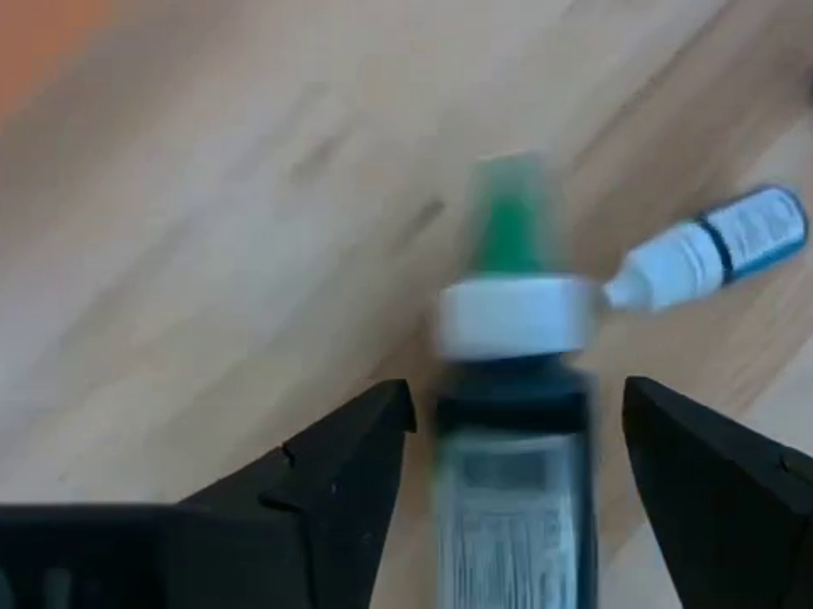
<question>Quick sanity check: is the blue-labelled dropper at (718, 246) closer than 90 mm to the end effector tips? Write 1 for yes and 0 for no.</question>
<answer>1</answer>
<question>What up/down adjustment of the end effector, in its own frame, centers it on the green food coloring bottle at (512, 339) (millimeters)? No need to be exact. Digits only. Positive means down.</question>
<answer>-15</answer>
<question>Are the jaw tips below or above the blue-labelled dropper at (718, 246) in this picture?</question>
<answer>below</answer>
